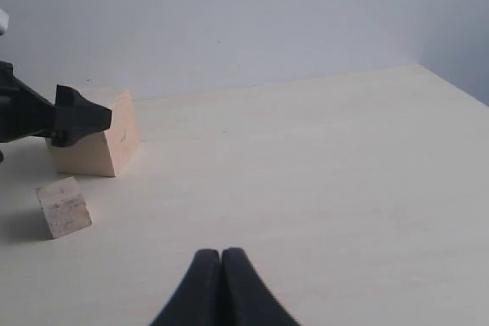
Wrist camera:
Give an estimate of the overall length of the small wood cube at (64,205). [millimeters] A rough figure will do. Answer: ~52 mm
